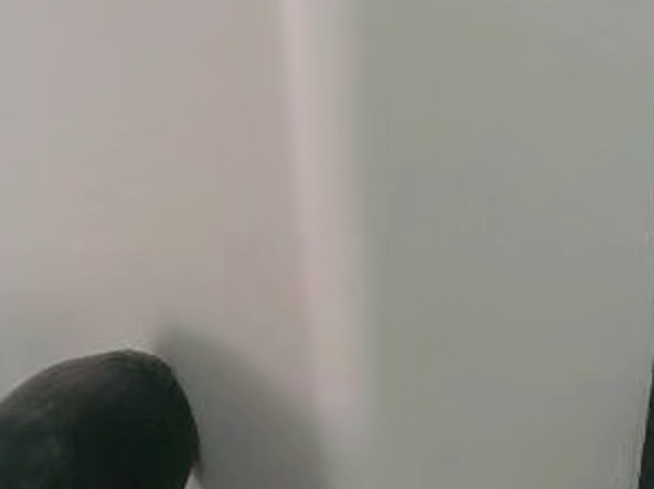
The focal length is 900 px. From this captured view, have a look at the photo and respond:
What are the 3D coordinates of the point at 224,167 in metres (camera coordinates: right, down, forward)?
(-0.009, -0.006, 0.078)

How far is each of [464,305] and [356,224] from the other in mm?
13

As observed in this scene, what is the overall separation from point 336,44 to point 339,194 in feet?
0.04

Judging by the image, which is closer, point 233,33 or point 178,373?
point 233,33

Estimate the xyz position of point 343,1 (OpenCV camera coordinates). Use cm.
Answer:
(0.1, -1.6, 6.2)

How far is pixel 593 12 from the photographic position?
0.234 feet

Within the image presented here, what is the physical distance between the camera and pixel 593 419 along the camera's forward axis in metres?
0.08

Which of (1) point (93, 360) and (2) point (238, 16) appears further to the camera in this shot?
(1) point (93, 360)

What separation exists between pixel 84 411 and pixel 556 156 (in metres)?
0.05

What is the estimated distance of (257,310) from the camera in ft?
0.26

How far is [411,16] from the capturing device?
0.211ft

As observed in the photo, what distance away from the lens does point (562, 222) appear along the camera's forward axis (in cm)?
7.6

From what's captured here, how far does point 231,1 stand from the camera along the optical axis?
0.229 ft

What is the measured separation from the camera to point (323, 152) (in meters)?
0.07

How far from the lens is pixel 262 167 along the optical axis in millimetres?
72

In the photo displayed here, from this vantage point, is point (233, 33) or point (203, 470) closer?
point (233, 33)

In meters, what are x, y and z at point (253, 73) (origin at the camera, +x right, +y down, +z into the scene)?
(-0.005, -0.013, 0.069)

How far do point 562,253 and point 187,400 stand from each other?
0.05 m

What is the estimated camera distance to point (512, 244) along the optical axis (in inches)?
2.92
